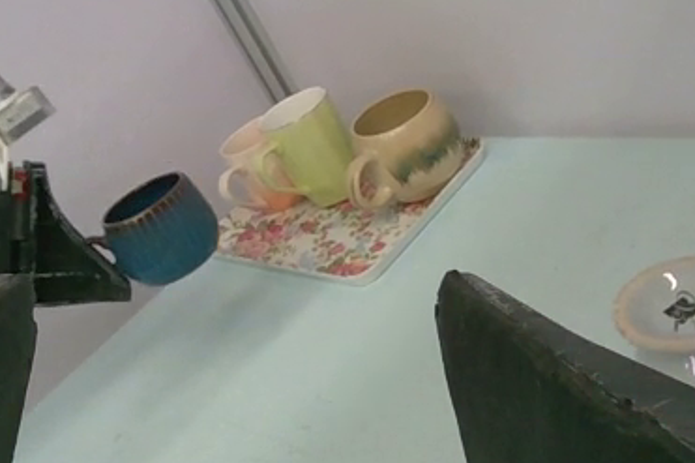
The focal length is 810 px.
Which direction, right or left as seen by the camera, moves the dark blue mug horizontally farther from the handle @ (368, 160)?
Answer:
Left
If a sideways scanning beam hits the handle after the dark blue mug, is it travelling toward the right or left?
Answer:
Right
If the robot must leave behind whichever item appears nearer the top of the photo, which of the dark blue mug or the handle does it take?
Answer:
The dark blue mug
